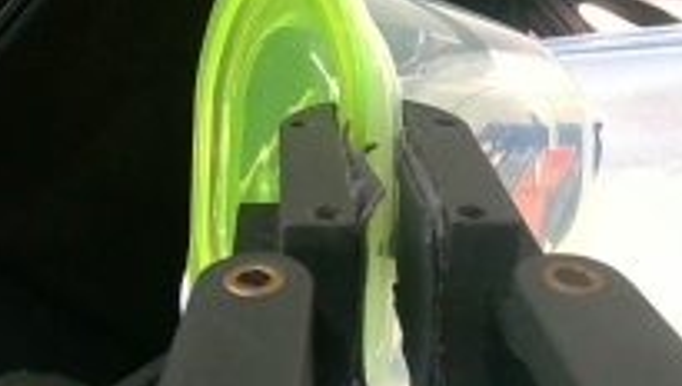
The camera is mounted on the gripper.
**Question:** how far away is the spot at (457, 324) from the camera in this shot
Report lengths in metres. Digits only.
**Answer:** 0.08

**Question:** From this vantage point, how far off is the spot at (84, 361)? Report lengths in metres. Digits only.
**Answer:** 1.24

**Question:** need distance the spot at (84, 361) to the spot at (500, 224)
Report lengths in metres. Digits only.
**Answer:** 1.28

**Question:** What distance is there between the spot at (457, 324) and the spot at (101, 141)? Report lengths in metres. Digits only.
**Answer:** 1.21

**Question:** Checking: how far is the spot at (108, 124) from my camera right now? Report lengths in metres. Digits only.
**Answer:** 1.21

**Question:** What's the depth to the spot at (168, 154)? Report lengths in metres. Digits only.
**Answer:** 1.27

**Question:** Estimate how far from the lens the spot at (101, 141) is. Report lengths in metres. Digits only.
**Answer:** 1.21

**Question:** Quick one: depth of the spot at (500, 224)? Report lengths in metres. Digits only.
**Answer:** 0.08

